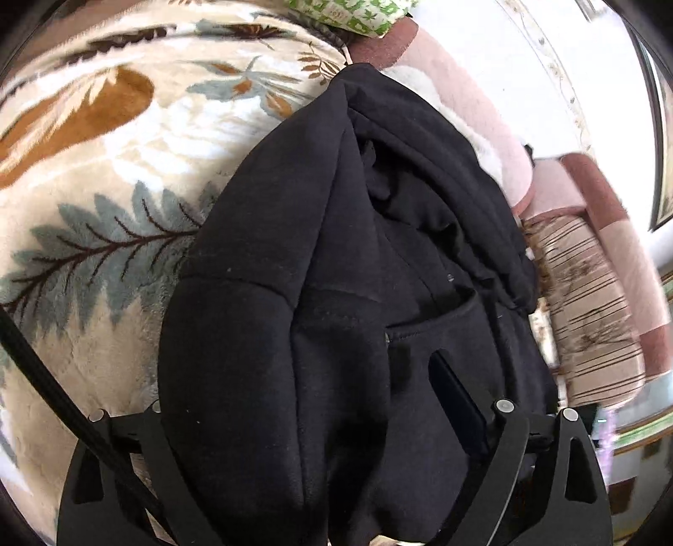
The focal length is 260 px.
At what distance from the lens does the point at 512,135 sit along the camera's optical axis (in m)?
0.57

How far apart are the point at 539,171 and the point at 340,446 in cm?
121.0

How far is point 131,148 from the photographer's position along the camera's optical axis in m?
0.10

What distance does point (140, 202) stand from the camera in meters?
0.10

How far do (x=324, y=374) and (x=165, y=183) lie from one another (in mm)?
125

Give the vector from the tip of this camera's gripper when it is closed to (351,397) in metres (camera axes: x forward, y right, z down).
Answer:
(-0.039, 0.006, 0.010)

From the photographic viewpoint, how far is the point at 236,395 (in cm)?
6.0

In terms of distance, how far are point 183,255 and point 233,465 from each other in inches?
3.74

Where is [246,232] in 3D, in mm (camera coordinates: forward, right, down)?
(84, -30, -17)

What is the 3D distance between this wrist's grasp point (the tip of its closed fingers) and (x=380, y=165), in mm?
139

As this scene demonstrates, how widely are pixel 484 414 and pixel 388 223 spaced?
15.5 centimetres

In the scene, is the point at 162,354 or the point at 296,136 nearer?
the point at 162,354

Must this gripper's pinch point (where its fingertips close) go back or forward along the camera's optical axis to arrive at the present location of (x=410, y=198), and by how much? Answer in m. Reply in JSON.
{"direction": "forward", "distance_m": 0.057}

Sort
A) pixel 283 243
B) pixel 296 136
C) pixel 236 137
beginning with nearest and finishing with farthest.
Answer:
pixel 283 243 → pixel 296 136 → pixel 236 137

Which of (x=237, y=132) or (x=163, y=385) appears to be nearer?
(x=163, y=385)

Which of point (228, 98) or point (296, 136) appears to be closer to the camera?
point (296, 136)

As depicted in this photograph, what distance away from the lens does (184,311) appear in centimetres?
7.1

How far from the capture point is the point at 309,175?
0.341 ft

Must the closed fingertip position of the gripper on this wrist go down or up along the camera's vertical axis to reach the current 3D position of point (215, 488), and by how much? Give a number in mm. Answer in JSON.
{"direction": "down", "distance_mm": 18}

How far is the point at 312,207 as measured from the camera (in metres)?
0.10

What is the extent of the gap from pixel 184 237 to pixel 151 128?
0.269 ft

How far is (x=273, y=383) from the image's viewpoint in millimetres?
67

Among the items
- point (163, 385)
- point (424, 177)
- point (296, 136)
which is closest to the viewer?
point (163, 385)

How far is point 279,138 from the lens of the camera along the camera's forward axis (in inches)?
4.34

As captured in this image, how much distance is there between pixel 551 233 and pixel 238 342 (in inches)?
42.64

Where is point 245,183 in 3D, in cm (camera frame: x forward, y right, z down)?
(9.5, -3.6, -3.9)

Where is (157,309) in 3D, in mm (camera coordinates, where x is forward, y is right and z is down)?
(92, -76, 12)
